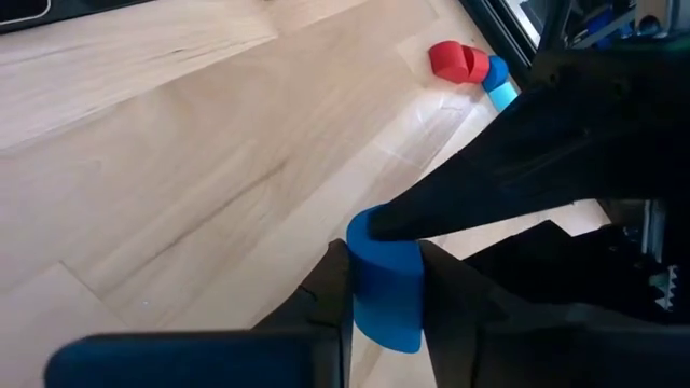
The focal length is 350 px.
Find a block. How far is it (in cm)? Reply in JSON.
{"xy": [497, 77], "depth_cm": 36.5}
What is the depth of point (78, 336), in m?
0.12
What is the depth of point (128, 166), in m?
0.15
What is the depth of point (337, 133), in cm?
23.2
